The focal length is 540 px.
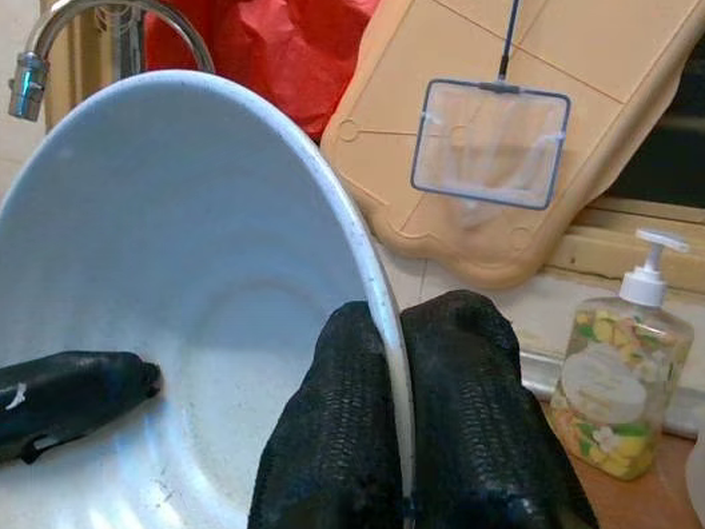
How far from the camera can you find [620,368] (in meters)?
0.393

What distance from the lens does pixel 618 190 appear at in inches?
21.66

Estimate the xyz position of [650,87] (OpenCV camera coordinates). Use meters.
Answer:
(0.267, -0.158, 0.477)

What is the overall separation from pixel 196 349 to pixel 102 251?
0.147 feet

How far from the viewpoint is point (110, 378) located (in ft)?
0.570

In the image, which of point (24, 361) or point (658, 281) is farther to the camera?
point (658, 281)

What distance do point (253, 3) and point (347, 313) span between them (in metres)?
0.632

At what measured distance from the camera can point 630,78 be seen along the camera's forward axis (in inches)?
18.76

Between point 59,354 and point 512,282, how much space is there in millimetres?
433

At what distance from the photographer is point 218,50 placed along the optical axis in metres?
0.642

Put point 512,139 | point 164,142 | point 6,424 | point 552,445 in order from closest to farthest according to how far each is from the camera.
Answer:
point 552,445
point 164,142
point 6,424
point 512,139

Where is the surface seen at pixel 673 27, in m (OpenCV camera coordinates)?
(0.280, -0.207, 0.465)

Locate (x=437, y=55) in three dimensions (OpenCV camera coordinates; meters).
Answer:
(0.082, -0.204, 0.521)

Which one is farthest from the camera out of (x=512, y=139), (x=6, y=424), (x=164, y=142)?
(x=512, y=139)

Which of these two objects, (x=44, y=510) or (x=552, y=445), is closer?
(x=552, y=445)

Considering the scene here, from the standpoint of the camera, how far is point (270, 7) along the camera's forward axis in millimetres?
616

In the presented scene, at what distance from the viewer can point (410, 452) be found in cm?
6.9

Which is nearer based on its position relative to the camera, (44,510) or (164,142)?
(164,142)

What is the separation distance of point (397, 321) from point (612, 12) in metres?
0.511

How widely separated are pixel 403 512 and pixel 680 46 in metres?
0.541

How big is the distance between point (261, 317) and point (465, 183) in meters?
0.366

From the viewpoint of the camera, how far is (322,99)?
60.6 cm

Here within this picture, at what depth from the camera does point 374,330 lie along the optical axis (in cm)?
7.7
